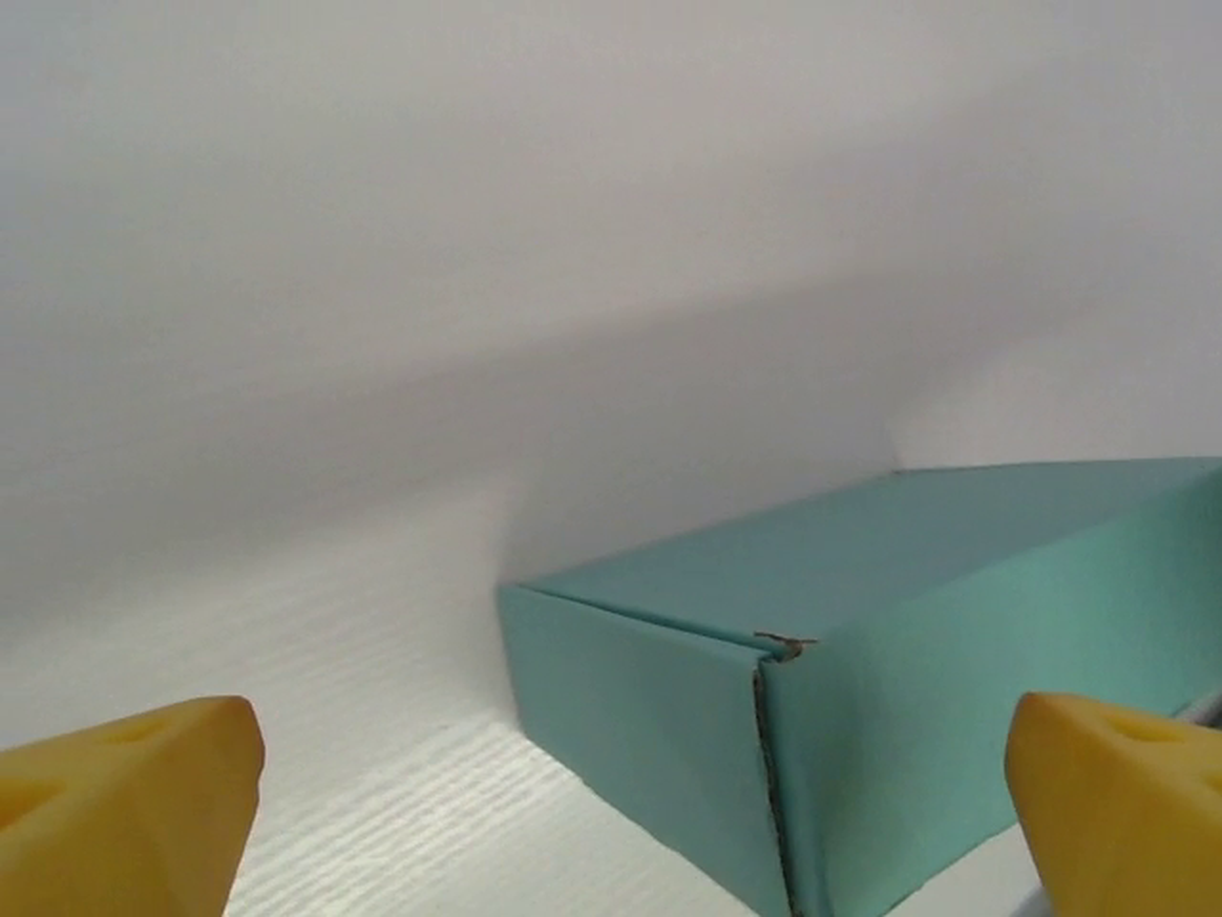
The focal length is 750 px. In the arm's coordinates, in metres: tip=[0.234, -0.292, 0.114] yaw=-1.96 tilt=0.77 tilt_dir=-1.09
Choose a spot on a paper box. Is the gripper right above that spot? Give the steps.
Paper box: at (787, 686)
Where the gripper would land: (400, 640)
Gap right in the picture ~ 0.023 m
Gap up in the picture ~ 0.004 m
Picture right, in the arm's axes = (cos(yaw), sin(yaw)) = (cos(-1.96), sin(-1.96)) = (-0.379, -0.925)
Picture up, in the arm's axes = (-sin(yaw), cos(yaw)) = (0.925, -0.379)
Move = gap right * picture right + gap up * picture up = 0.023 * (-0.379, -0.925) + 0.004 * (0.925, -0.379) = (-0.005, -0.023) m
New position = tip + move = (0.234, -0.292) + (-0.005, -0.023) = (0.229, -0.315) m
Length of the move = sqrt((-0.005)**2 + (-0.023)**2) = 0.024 m
Lined up (within 0.02 m)? 0.024 >= 0.02, so no
